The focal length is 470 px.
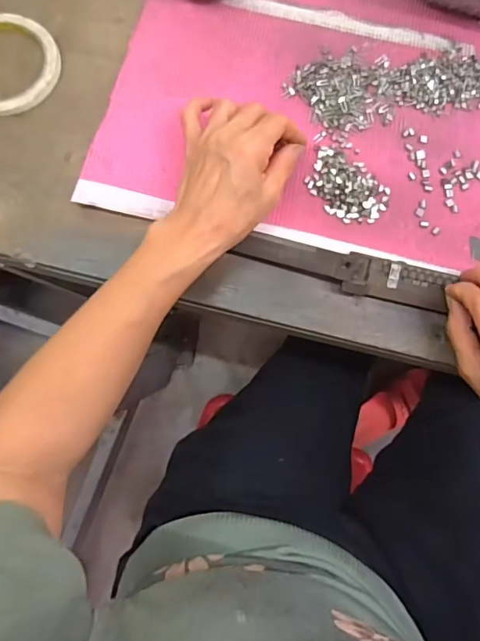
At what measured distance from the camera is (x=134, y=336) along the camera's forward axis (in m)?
0.345

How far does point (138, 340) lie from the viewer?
1.158ft

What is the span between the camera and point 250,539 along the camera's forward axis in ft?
1.504

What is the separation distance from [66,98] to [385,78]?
29.1 centimetres

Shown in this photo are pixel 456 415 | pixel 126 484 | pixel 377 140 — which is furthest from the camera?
pixel 126 484

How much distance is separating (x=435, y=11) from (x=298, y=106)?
0.171m

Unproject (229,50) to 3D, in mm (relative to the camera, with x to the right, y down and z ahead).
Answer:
(-10, -252, 417)

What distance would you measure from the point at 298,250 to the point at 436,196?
137 mm

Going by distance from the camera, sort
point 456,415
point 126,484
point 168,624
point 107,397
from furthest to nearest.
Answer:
point 126,484
point 456,415
point 107,397
point 168,624

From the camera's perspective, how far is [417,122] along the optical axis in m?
0.397

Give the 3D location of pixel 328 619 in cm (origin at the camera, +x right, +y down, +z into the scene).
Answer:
(6.2, 19.7, 34.2)

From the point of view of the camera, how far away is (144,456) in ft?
3.570

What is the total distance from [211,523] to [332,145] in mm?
367

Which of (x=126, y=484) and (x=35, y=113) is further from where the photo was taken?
(x=126, y=484)

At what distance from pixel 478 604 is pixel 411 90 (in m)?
0.512

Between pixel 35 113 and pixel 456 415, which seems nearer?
pixel 35 113

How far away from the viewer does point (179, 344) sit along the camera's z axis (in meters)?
1.081

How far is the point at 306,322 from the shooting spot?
400 mm

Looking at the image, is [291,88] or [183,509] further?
[183,509]

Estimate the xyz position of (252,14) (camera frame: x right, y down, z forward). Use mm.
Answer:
(12, -290, 418)

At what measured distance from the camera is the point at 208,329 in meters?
1.093

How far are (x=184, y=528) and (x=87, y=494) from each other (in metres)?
0.504

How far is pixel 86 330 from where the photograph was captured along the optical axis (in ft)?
1.123
